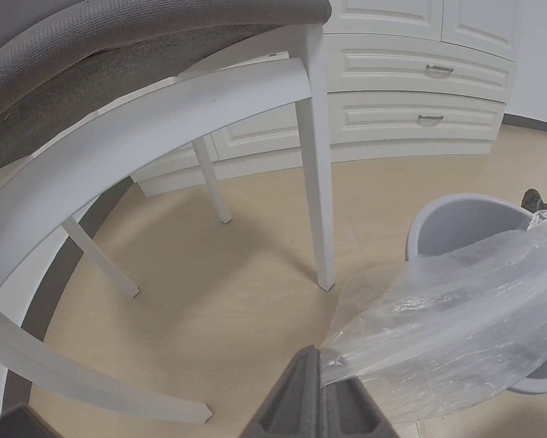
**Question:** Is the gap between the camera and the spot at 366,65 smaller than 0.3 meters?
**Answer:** No

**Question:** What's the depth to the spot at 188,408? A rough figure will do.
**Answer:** ~0.23 meters

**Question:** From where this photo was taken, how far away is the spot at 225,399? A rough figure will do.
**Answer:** ~0.29 meters

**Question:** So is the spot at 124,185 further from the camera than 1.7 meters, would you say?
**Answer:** No

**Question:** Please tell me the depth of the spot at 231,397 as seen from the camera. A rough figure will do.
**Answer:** ~0.29 meters

